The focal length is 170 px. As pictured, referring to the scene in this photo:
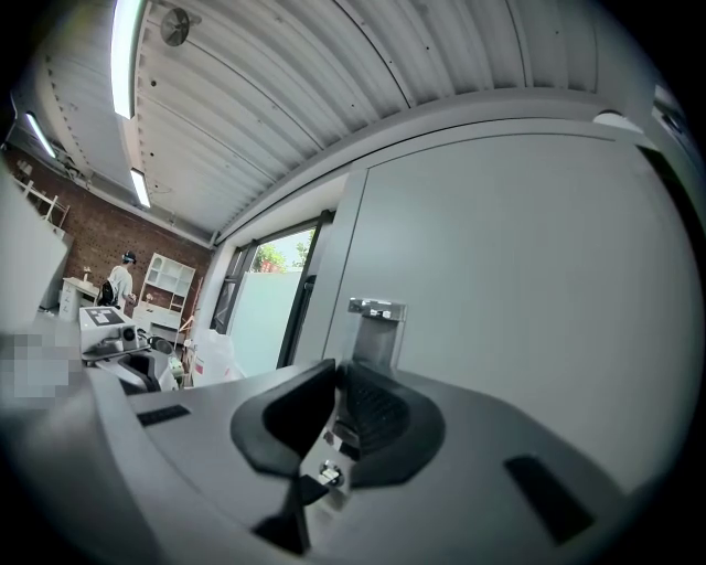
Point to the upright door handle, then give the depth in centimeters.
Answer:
(375, 338), 11.2 centimeters

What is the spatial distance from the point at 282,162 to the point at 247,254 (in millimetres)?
1662

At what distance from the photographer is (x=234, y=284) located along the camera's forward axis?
8.623 ft

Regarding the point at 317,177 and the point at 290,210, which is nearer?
the point at 317,177

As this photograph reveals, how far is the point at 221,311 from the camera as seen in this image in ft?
8.68

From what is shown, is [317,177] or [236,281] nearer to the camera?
[317,177]

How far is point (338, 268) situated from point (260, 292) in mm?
1998

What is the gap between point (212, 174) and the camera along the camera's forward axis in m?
1.51

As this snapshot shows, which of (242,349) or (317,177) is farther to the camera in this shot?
(242,349)

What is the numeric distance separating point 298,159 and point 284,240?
0.97m

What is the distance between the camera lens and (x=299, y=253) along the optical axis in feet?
5.49

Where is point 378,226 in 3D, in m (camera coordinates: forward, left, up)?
(0.136, -0.027, 0.048)

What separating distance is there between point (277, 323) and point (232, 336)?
47.54 inches

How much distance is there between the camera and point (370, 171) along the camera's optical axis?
0.16 meters

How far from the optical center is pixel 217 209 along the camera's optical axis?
2272 mm

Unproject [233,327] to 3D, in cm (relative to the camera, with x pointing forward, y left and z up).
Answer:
(211.5, 162.8, -63.4)

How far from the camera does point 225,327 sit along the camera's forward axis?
2209mm

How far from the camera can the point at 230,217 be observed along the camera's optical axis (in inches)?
99.04
